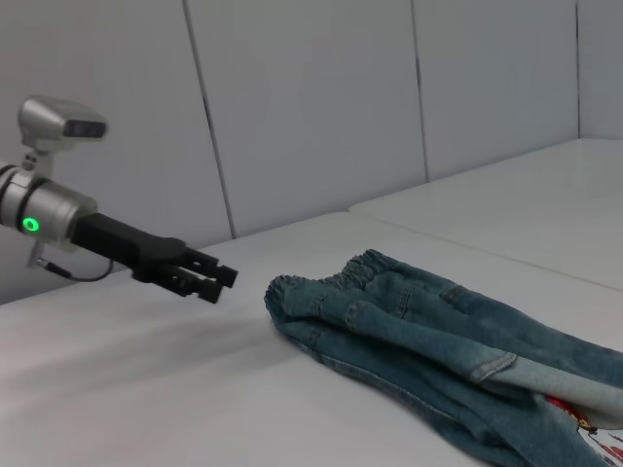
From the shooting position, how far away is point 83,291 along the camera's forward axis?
81.8 cm

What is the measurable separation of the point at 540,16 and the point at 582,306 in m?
0.76

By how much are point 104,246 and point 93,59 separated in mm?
371

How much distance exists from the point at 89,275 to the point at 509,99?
0.81 m

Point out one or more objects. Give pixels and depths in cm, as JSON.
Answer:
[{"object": "pale wall", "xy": [311, 107], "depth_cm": 95.1}]

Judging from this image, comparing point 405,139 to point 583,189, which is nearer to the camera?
point 583,189

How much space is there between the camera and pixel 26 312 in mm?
770

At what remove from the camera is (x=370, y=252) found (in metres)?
0.66

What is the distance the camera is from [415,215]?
91.6 cm

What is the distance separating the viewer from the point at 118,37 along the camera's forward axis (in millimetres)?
796

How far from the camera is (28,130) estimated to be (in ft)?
1.70

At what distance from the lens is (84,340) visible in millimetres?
656

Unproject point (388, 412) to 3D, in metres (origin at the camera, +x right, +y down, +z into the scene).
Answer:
(0.052, 0.130, 0.434)

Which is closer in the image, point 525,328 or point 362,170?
point 525,328

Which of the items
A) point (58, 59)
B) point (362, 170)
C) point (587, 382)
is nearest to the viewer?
point (587, 382)

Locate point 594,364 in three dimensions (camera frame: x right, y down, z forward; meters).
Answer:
(0.209, 0.098, 0.450)

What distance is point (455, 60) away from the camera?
105.2cm

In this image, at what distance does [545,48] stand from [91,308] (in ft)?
3.07
